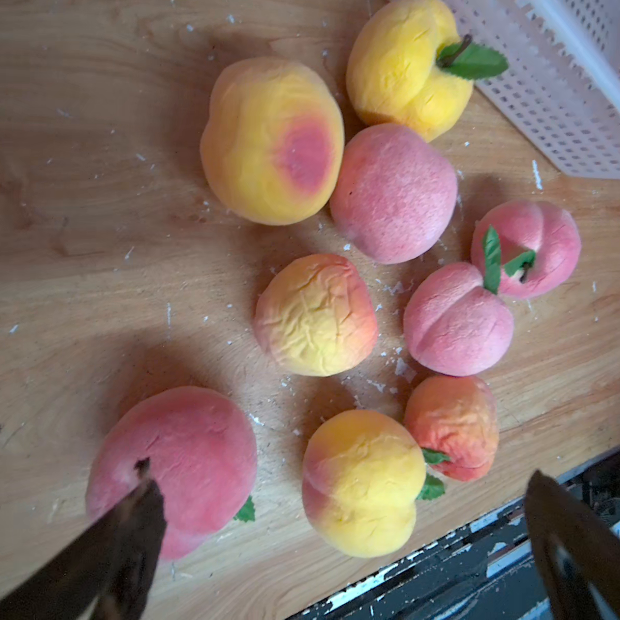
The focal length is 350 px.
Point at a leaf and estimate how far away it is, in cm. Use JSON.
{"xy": [250, 517], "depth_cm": 20.6}
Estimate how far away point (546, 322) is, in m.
0.350
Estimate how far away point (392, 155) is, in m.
0.193
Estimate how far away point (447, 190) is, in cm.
20.3
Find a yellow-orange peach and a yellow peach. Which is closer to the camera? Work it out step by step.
Yellow-orange peach: pixel (315, 315), depth ~ 18.2 cm
Yellow peach: pixel (274, 132), depth ~ 15.9 cm
Comparison: 15.9 < 18.2
Closer: yellow peach
